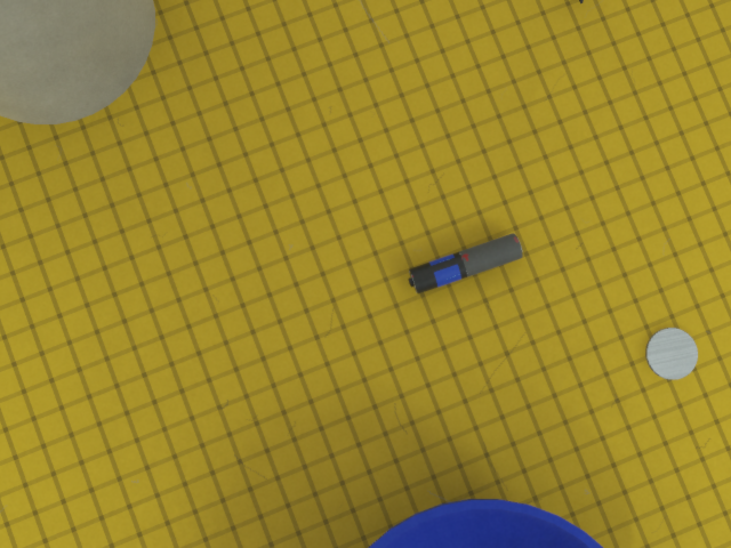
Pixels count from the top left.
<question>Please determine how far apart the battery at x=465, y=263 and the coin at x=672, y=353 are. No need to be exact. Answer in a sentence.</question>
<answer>It comes to 9 cm.</answer>
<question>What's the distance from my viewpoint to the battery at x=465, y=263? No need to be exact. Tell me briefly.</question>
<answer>27 cm from the camera.</answer>
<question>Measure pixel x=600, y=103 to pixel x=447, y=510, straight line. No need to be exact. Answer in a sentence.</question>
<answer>My estimate is 17 cm.</answer>
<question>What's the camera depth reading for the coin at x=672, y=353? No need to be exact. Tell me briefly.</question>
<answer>Somewhere near 28 cm.</answer>
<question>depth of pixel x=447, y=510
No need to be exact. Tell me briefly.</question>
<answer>About 24 cm.</answer>
